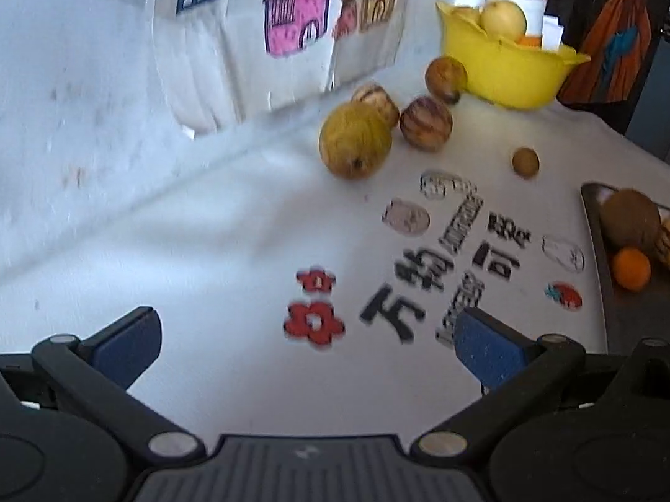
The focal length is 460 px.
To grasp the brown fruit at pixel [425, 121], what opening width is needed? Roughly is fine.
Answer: 5 cm
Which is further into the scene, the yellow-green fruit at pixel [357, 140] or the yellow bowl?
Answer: the yellow bowl
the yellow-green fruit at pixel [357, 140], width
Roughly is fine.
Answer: 5 cm
